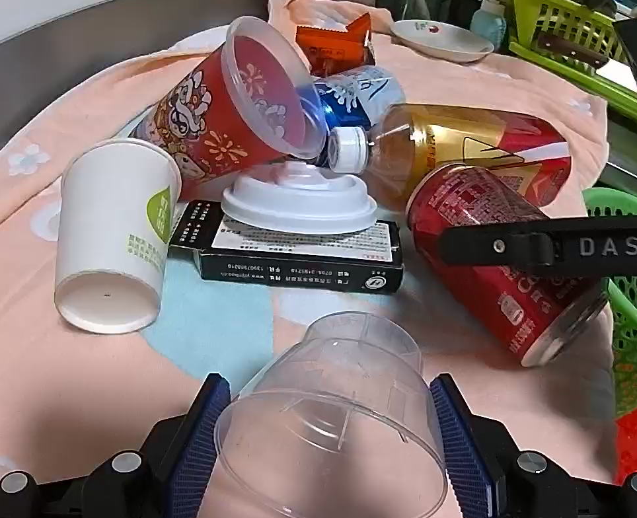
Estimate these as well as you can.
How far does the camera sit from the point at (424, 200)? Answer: 8.0 in
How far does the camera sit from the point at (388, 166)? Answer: 9.7 in
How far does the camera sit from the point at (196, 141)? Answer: 8.2 in
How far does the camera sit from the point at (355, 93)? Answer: 11.0 in
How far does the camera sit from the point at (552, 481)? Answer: 2.4 in
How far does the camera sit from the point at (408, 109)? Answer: 9.7 in
